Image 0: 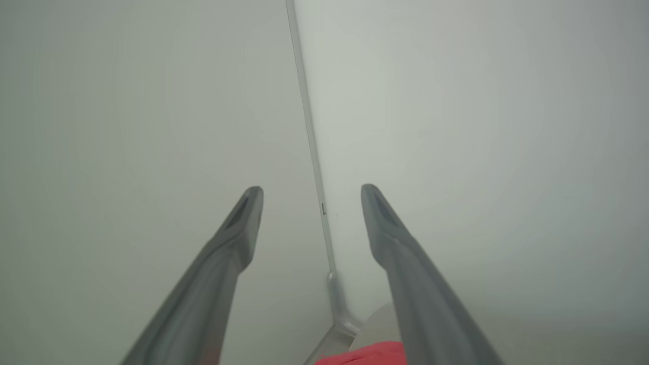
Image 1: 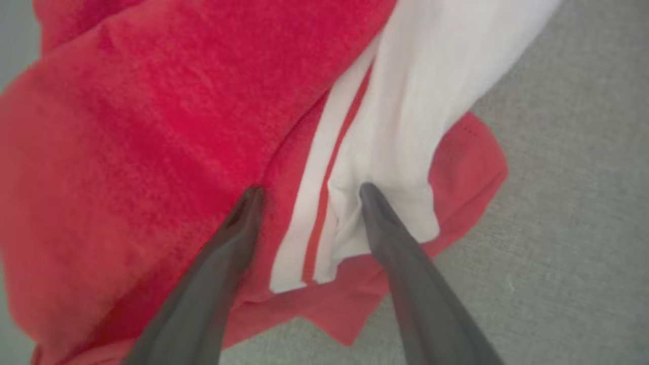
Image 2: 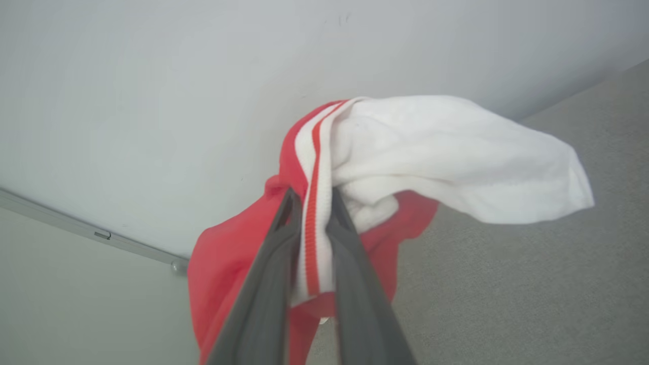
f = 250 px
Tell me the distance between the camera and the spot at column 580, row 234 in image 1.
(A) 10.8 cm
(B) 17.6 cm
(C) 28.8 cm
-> (A)
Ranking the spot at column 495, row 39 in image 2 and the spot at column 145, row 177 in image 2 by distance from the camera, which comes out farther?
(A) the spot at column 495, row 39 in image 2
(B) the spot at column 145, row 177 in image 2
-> (B)
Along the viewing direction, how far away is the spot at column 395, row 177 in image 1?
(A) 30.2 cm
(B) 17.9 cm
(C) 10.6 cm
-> (C)
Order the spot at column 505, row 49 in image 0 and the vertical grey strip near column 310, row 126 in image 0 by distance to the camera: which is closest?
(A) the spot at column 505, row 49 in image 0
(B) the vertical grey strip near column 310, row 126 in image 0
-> (A)
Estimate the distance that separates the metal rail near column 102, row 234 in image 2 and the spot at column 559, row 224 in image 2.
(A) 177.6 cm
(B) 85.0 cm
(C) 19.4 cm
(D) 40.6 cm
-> (B)
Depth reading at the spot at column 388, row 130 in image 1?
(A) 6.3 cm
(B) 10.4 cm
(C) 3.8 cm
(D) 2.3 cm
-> (B)
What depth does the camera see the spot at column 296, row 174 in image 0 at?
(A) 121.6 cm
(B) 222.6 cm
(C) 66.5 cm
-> (C)
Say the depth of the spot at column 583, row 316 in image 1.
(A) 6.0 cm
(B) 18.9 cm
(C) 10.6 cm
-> (C)
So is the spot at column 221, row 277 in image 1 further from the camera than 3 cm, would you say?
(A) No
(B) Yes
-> (B)
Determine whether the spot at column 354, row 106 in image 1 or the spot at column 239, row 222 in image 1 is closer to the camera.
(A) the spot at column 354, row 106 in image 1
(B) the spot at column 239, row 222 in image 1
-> (B)
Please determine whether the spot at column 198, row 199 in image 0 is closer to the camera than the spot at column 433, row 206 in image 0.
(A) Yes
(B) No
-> (A)
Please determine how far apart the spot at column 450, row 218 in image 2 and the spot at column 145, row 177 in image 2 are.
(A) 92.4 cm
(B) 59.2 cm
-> (B)
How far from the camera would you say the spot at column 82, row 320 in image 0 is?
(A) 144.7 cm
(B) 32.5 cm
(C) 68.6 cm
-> (B)
